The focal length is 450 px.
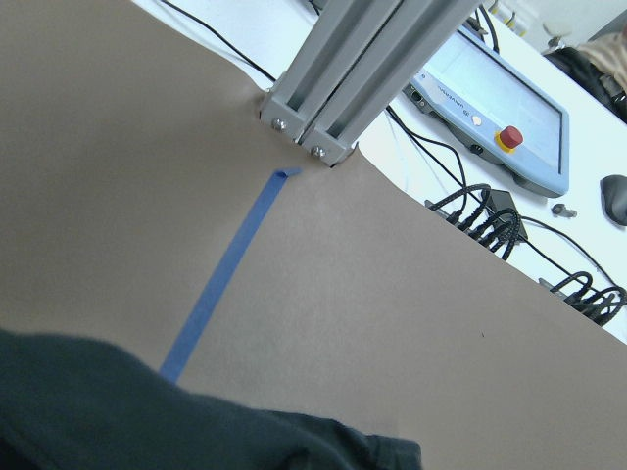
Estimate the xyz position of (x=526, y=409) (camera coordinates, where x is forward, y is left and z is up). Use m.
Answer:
(0.319, -0.149, -0.124)

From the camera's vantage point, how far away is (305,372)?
0.252 m

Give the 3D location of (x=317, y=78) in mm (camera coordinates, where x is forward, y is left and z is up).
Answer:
(276, -2, 94)

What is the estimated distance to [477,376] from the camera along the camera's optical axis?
1.018 feet

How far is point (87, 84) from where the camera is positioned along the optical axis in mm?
265

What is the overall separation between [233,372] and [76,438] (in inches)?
2.93

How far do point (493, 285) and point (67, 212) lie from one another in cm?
30.1

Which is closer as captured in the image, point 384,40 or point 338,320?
point 384,40

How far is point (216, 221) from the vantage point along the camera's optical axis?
0.873 ft

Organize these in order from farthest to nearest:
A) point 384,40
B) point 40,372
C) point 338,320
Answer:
point 338,320 → point 384,40 → point 40,372

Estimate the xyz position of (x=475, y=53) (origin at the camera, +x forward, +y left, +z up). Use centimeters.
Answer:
(69.2, -24.6, 27.6)

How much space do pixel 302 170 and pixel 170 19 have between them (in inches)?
10.90

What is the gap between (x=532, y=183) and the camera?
62.1 cm

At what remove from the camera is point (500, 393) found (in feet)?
1.029

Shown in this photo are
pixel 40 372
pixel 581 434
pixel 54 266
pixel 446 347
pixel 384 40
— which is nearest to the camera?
pixel 40 372

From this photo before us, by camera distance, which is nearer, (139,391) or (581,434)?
(139,391)

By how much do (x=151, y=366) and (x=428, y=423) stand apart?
16.7 centimetres

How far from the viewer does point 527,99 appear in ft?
2.321

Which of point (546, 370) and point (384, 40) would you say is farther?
point (546, 370)

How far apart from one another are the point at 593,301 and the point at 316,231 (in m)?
0.378

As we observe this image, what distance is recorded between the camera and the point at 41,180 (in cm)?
22.9

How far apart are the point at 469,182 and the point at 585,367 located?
11.20 inches

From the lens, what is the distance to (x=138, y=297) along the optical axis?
22.7cm
